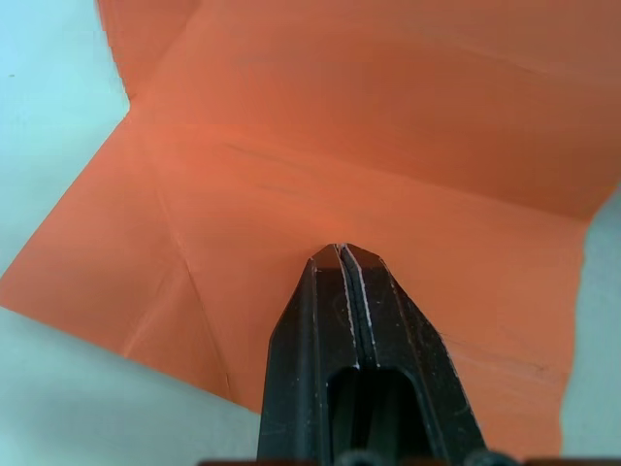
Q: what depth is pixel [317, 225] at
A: 102mm
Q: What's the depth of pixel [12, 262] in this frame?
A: 99mm
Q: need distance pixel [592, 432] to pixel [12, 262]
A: 148mm
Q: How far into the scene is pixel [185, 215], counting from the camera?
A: 103mm
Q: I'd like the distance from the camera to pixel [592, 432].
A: 85mm
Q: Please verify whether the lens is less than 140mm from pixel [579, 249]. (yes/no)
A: yes
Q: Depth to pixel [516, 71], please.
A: 107mm
